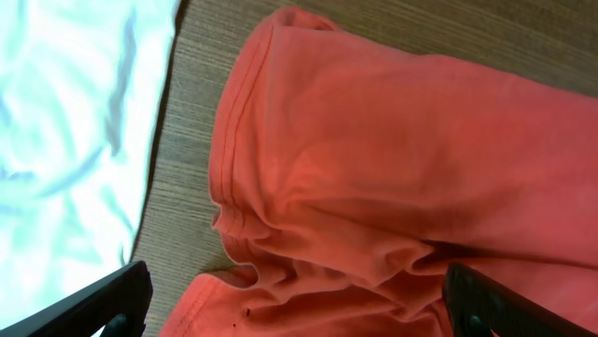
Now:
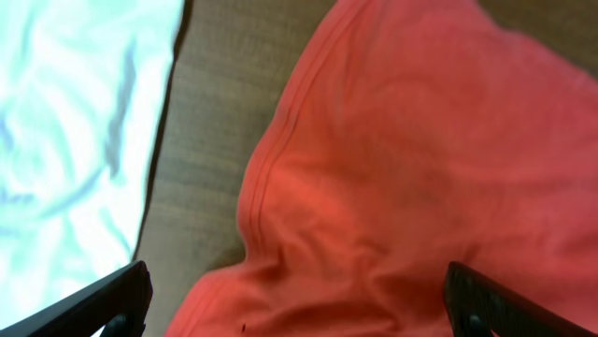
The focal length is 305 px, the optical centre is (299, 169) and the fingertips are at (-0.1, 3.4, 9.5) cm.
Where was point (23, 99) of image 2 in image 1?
[20, 74]
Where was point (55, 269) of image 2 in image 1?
[58, 248]
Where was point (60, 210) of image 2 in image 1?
[61, 188]
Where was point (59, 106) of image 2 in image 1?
[57, 81]
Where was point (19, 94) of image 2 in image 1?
[15, 69]
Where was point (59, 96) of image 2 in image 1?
[57, 71]
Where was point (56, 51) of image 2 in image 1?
[53, 24]
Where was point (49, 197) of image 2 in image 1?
[49, 175]
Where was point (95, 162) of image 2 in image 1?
[96, 139]
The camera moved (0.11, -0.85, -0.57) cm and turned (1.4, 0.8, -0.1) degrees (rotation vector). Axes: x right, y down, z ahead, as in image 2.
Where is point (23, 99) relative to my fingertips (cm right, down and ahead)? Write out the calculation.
Same point in image 1: (20, 74)
Lens distortion: small
Without the rotation = (20, 74) rotated by (-1.4, -0.8, 0.1) degrees = (14, 80)
Shift in y = 80 − 99 = -19 px
Pixels from centre = 80 − 169 = -89 px
Depth = (focal length × move down − pixels from centre × move ahead) / shift = (305 × (-0.85) − (-89) × (-0.57)) / (-19) = (-259.25 − 50.73) / (-19) = -309.98 / (-19) = 16.3 cm
Right of the camera ≈ -15.0 cm
Down from the camera ≈ -3.8 cm
From the fingertips = (right, down, depth) − fingertips = (-15.0, -3.8, 16.3) − (-0.1, 3.4, 9.5) = (-14.9, -7.2, 6.8) cm
Between the fingers? no
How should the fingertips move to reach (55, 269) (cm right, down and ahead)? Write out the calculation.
Same point in image 1: (58, 248)
Lens distortion: small
Without the rotation = (58, 248) rotated by (-1.4, -0.8, 0.1) degrees = (49, 257)
Shift in y = 257 − 269 = -12 px
Pixels from centre = 257 − 169 = 88 px
Depth = (focal length × move down − pixels from centre × move ahead) / shift = (305 × (-0.85) − 88 × (-0.57)) / (-12) = (-259.25 − (-50.16)) / (-12) = -209.09 / (-12) = 17.4 cm
Right of the camera ≈ -14.1 cm
Down from the camera ≈ 5.8 cm
From the fingertips = (right, down, depth) − fingertips = (-14.1, 5.8, 17.4) − (-0.1, 3.4, 9.5) = (-14.0, 2.4, 7.9) cm
Between the fingers? no
